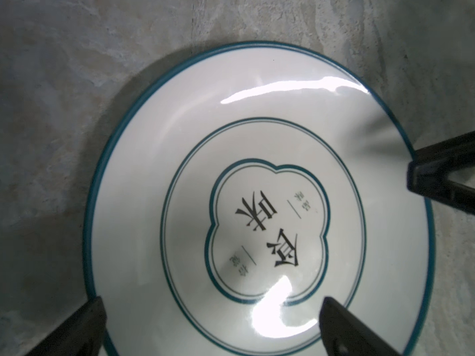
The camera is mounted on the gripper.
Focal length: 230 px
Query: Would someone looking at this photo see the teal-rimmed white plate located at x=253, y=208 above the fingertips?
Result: yes
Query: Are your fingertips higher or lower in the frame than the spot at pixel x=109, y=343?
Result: higher
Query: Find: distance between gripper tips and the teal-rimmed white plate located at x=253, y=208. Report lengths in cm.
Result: 5.9 cm
